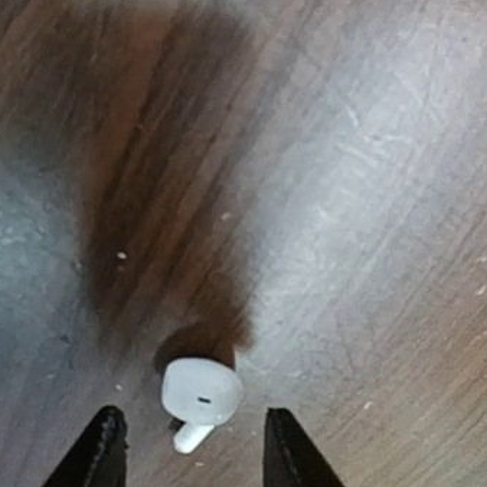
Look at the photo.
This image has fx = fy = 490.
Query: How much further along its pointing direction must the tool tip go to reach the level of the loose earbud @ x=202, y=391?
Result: 0.8 centimetres more.
